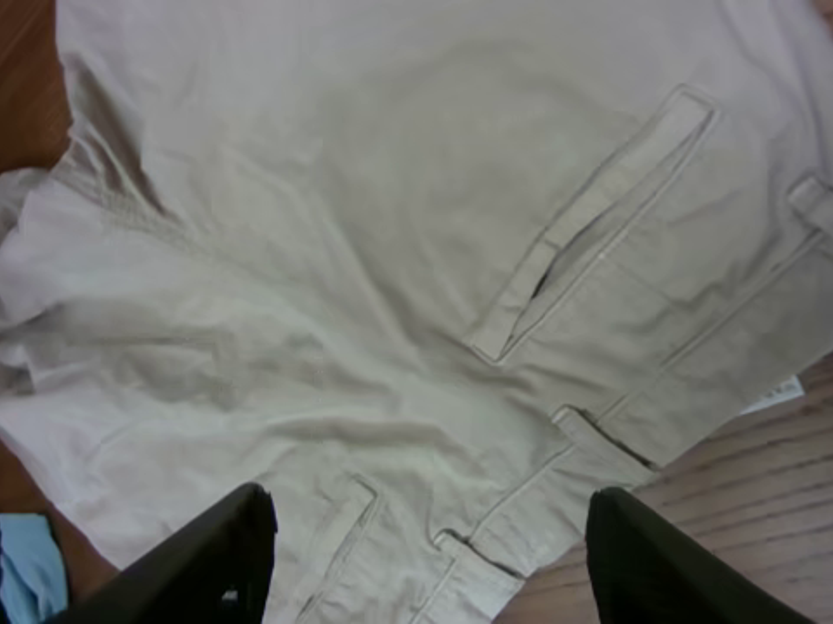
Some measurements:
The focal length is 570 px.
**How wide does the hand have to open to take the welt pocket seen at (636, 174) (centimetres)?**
2.8 centimetres.

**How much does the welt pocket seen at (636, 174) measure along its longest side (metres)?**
0.153 metres.

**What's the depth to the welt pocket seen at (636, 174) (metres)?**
0.245 metres.

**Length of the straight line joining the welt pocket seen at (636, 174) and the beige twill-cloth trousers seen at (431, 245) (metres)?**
0.105 metres.

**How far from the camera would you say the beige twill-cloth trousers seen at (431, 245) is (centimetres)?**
29.4 centimetres.

